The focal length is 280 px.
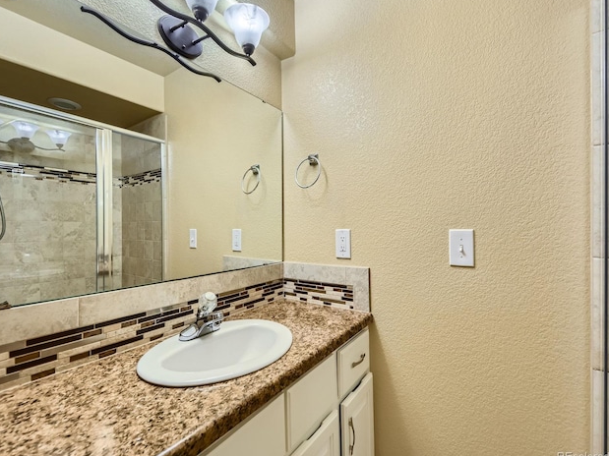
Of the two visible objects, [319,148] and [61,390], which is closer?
[61,390]

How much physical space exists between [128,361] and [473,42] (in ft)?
4.89

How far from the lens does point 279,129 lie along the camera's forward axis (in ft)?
4.78

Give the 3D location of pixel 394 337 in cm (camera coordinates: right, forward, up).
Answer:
(36, 113, -44)

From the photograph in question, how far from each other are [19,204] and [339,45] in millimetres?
1295

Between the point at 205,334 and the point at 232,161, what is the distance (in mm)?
779

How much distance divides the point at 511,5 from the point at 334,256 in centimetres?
107

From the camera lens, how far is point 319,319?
1103 millimetres

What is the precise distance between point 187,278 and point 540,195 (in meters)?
1.21

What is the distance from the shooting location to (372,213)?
1.17m

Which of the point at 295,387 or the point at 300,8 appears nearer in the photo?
the point at 295,387

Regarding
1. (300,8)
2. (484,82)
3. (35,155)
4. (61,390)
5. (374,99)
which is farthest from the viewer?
(300,8)

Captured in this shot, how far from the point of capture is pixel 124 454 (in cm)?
45

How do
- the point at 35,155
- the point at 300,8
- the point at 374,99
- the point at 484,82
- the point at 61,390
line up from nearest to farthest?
the point at 61,390 → the point at 35,155 → the point at 484,82 → the point at 374,99 → the point at 300,8

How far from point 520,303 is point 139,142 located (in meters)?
1.37

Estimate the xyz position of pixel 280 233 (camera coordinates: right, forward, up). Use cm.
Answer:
(-12, 145, -3)

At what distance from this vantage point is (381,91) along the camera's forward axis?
1.16 metres

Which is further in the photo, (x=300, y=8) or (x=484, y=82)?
(x=300, y=8)

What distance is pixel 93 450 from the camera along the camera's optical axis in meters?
0.45

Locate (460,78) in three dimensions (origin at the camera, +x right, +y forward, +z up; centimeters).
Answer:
(56, 100, 53)

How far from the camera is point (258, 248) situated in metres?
1.38

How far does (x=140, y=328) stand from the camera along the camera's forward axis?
87 cm

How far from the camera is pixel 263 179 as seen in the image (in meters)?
1.42
